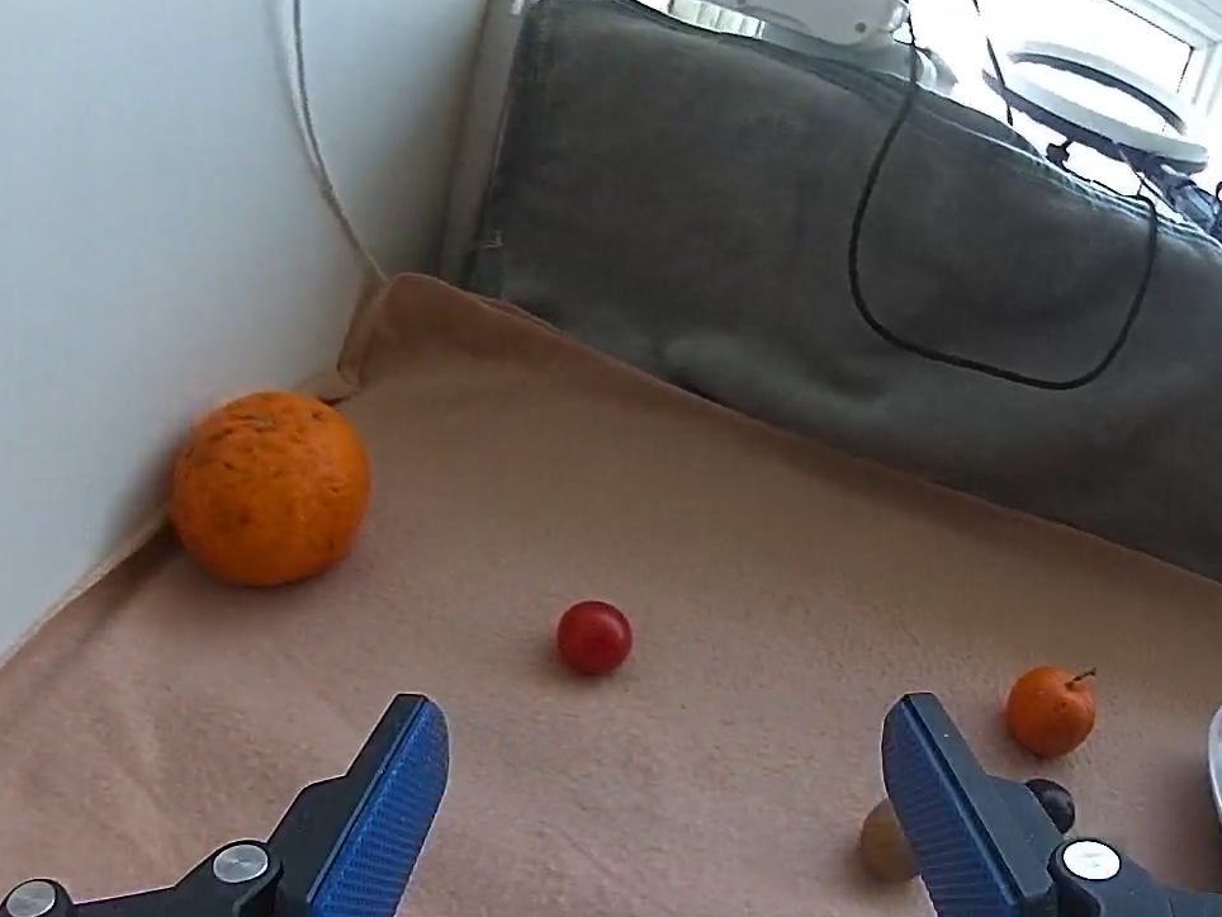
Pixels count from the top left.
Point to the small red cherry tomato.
x=595, y=636

